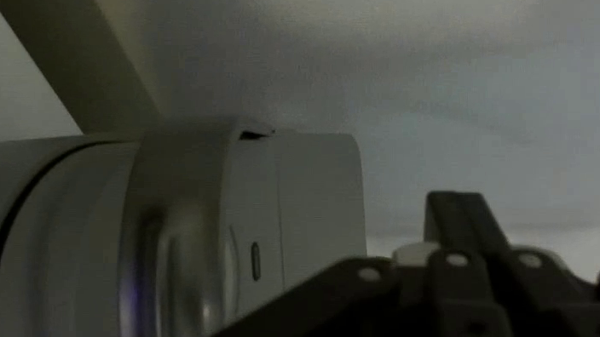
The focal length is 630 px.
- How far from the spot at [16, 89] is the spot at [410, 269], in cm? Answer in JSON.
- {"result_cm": 47.7}
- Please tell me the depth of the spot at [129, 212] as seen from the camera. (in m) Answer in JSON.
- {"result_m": 0.200}
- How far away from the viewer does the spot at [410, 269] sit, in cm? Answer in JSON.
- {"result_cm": 13.2}
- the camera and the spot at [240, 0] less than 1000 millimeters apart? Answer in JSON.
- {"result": true}
